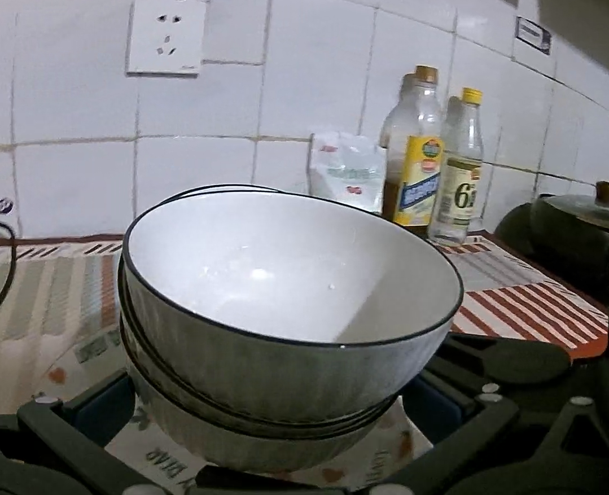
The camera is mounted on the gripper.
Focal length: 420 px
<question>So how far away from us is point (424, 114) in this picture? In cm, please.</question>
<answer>~55.9 cm</answer>
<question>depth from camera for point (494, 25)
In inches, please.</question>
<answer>~23.8 in</answer>
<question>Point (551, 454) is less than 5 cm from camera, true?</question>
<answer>no</answer>
